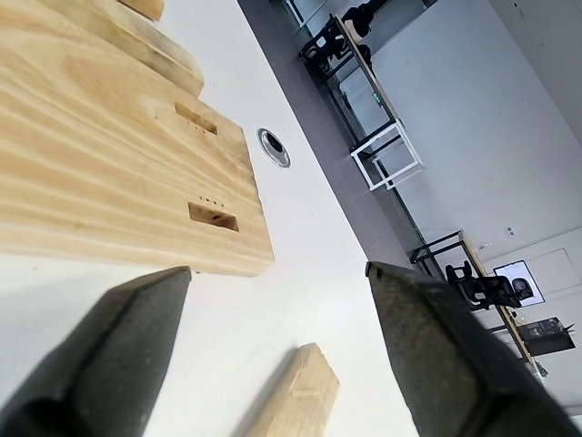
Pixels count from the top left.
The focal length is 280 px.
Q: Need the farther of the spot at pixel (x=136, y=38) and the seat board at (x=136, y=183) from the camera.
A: spot at pixel (x=136, y=38)
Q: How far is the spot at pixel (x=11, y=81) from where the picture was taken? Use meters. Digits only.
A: 0.115
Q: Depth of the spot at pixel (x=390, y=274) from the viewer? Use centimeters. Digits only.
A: 8.3
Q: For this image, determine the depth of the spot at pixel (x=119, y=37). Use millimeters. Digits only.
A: 182
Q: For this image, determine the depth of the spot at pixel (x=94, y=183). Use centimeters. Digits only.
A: 12.5
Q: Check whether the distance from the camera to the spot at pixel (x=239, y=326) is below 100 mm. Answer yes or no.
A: No.
